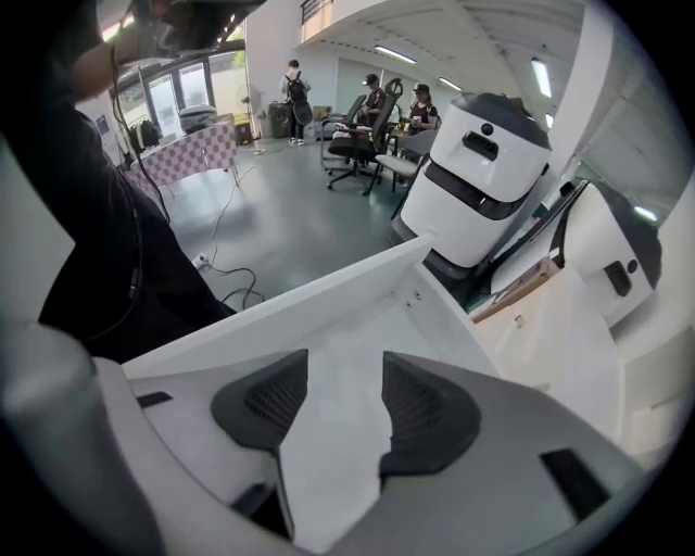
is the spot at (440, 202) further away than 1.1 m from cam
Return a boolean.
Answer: False
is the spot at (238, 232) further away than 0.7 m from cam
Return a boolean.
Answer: True
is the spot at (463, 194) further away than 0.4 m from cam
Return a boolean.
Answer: True
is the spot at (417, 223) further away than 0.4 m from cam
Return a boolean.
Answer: True
